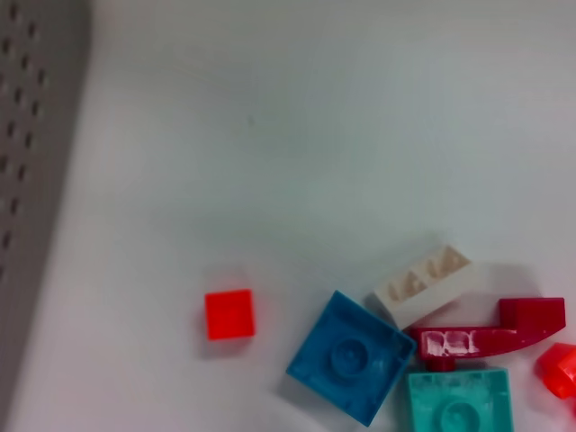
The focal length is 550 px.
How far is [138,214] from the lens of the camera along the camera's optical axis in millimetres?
200

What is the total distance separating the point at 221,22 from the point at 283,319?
11.4 centimetres

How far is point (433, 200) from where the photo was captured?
197mm

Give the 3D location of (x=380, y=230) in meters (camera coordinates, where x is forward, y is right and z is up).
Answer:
(0.196, 0.035, -0.004)

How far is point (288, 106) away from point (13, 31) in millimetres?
92

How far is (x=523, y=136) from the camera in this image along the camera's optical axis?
0.652 ft

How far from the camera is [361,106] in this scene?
0.20 meters

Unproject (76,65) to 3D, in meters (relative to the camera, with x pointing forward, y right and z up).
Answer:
(0.194, -0.072, 0.054)

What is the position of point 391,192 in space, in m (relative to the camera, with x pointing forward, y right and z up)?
(0.198, 0.039, 0.010)

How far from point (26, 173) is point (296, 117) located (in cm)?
9.3

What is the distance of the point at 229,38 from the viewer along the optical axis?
209mm

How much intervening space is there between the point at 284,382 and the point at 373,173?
0.264ft

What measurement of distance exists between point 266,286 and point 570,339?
10.5cm

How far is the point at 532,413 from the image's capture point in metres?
0.18

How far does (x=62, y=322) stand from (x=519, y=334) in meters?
0.15

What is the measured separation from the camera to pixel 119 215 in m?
0.20

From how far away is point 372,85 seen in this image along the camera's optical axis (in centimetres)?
20.4

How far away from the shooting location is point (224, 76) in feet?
0.68
